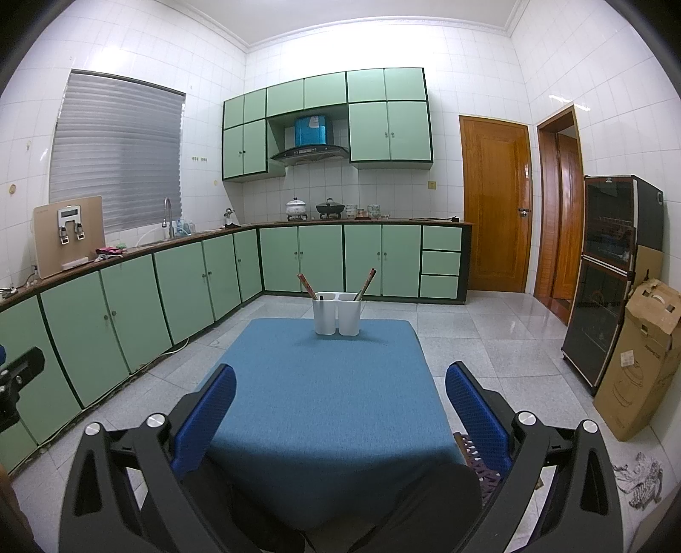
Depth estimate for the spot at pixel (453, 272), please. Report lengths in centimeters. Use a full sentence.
Measured from the camera, the spot at pixel (453, 272) is 226.6 centimeters away.
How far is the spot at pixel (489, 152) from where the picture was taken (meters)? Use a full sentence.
The estimated depth of the spot at pixel (489, 152) from the camera is 2.258 meters.
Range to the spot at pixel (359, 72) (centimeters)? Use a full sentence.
The distance from the camera to the spot at pixel (359, 72) is 193.4 centimeters.
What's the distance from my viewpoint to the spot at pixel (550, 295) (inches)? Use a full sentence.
The range from the camera to the spot at pixel (550, 295) is 93.4 inches.
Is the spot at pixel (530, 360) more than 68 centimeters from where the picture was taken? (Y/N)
Y
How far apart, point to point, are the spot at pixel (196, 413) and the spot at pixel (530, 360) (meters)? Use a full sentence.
The 3D distance between the spot at pixel (196, 413) and the spot at pixel (530, 360) comes to 1.883 meters.
